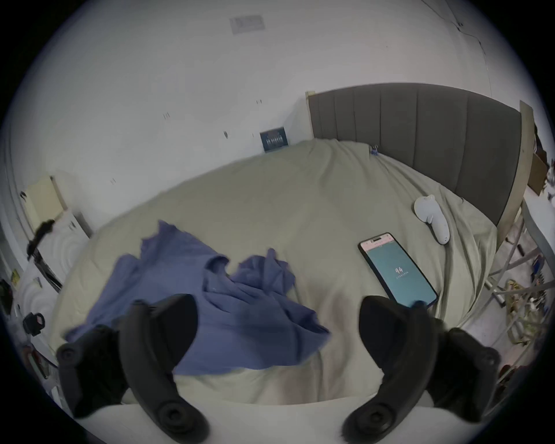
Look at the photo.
**Check whether the spot at <249, 231> lies at a greater depth than the spot at <298, 287>. Reply YES or NO.**
YES.

**The spot at <354, 172> — depth? [centimetres]**
47.1

**I'd like to know the distance between the spot at <264, 308> and the spot at <384, 278>. [centimetres]**
19.3

**which one is more distant the spot at <384, 278> or the spot at <324, 338>**
spot at <384, 278>

**How far away from the viewer does the spot at <348, 340> sit? [centimetres]**
16.6

**From this vantage point, how far off is the spot at <264, 308>? [centimetres]**
21.1

**How far is the spot at <249, 231> away from the spot at <348, 340>? [centimetres]**
30.0

